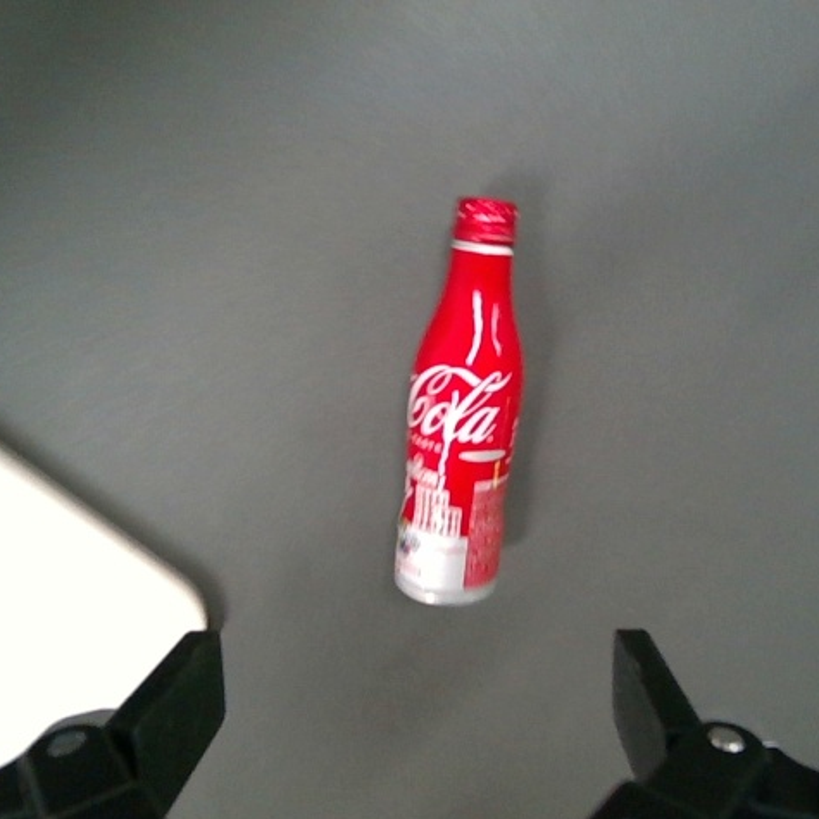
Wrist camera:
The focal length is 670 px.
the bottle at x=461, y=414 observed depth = 0.277 m.
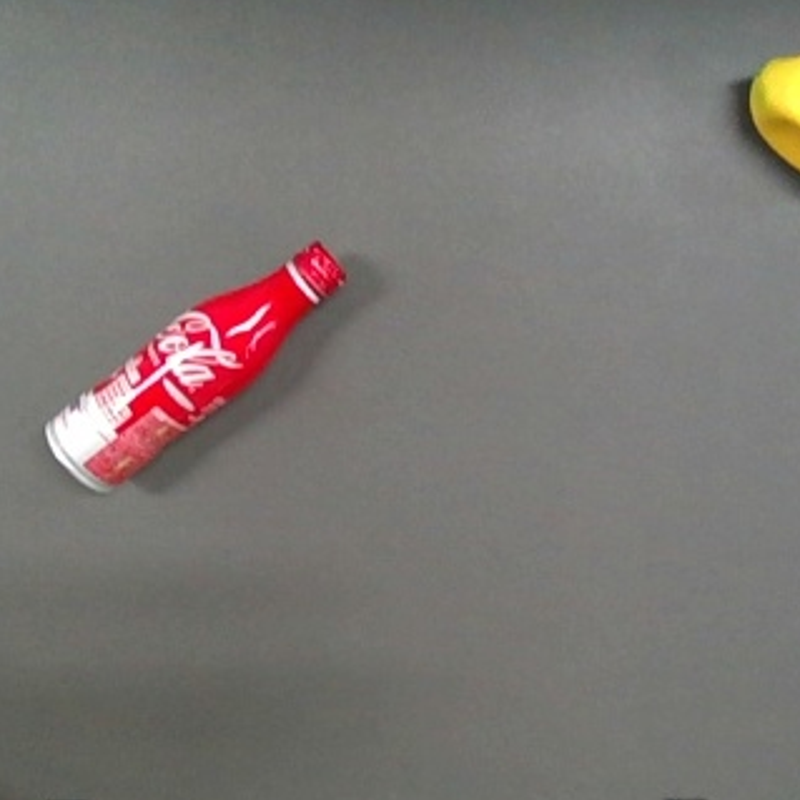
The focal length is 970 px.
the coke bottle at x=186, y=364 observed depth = 0.512 m.
